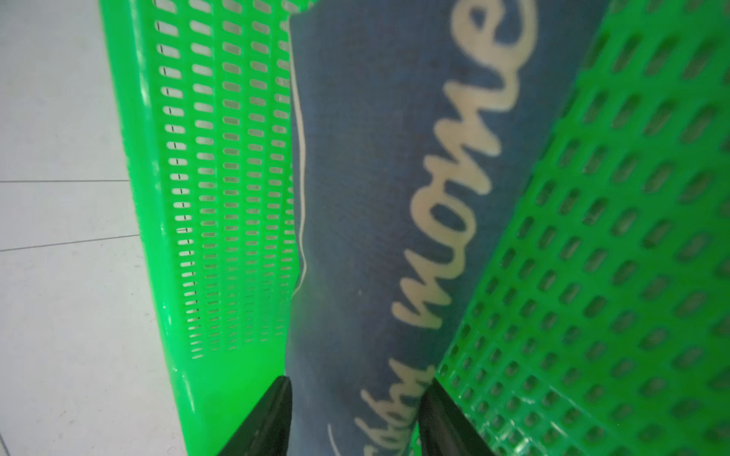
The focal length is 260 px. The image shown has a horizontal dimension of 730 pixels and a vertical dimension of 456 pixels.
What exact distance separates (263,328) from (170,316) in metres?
0.060

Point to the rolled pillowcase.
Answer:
(375, 205)

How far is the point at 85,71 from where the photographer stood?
15.2 centimetres

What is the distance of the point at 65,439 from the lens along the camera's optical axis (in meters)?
0.192

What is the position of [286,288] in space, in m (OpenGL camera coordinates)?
(-0.050, -0.035, -0.183)

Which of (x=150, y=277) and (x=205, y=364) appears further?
(x=205, y=364)

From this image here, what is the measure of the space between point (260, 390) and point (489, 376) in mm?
182

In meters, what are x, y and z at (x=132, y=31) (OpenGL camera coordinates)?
(-0.082, 0.070, -0.094)

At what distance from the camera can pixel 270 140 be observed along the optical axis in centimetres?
13.5

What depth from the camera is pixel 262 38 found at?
4.50 inches

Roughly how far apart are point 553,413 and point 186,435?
22.9 cm

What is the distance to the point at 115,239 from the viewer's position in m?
0.184

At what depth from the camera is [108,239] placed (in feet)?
0.596

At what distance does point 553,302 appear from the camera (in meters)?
0.089

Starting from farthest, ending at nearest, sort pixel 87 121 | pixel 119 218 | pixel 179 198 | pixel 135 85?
pixel 119 218, pixel 87 121, pixel 179 198, pixel 135 85

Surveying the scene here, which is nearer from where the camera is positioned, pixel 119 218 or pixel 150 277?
pixel 150 277

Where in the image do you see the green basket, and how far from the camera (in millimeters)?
[221, 158], 128 millimeters

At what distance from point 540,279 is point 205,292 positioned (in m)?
0.171

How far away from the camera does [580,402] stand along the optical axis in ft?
0.288
